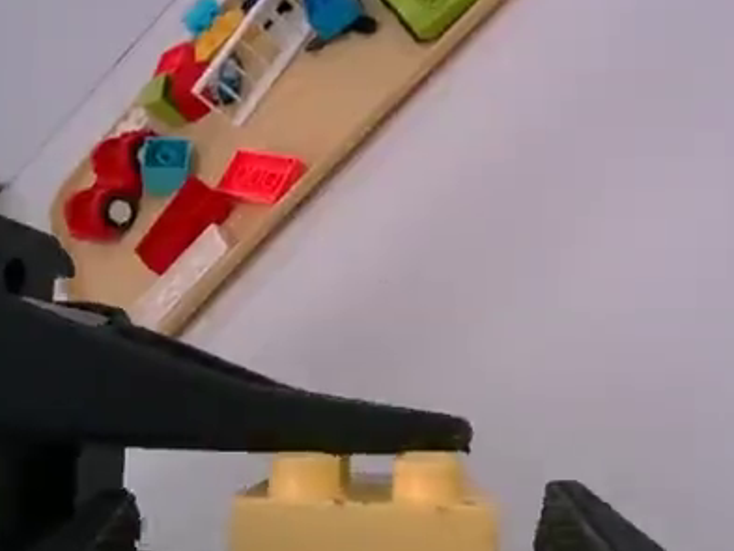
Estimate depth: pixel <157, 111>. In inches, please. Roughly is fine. Around 22 inches.
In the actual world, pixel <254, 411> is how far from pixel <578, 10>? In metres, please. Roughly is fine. They're about 0.34 metres apart.
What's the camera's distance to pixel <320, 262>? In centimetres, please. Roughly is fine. The camera is 40 centimetres from pixel <320, 262>.
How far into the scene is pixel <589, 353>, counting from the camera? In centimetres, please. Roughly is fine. That's 29 centimetres.
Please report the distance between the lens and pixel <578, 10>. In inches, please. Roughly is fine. The depth is 15 inches.
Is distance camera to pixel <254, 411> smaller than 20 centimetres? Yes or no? Yes
